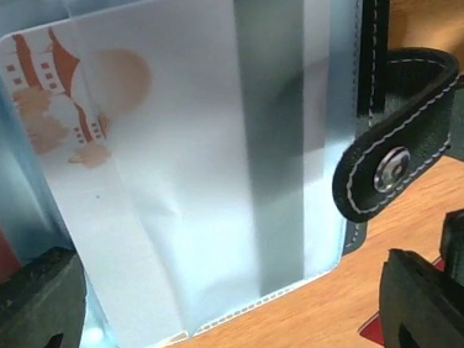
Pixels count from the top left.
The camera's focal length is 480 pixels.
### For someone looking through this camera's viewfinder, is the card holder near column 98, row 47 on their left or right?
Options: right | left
left

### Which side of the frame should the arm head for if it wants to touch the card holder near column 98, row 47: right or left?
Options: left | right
left

